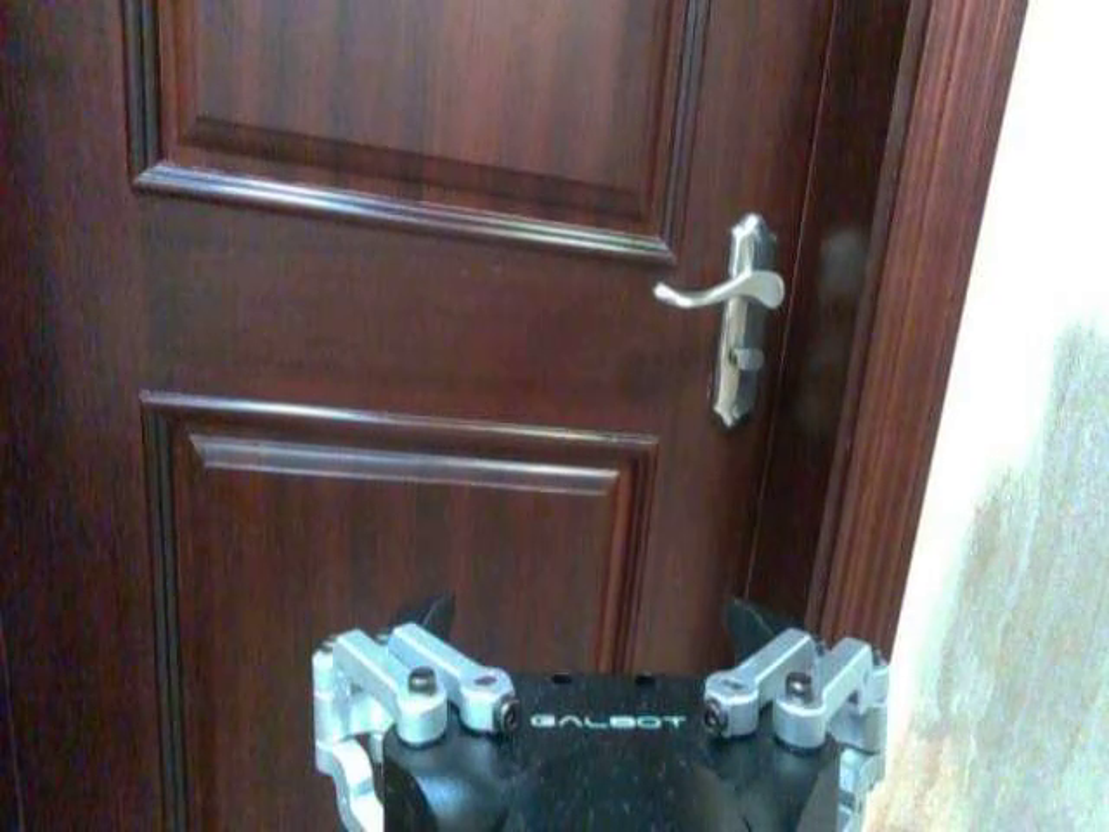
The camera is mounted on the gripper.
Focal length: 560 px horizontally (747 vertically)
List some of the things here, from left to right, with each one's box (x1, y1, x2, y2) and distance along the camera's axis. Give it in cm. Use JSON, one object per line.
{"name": "brown wooden door", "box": [3, 0, 832, 829], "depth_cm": 47.2}
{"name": "silver door handle", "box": [653, 213, 785, 428], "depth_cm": 47.6}

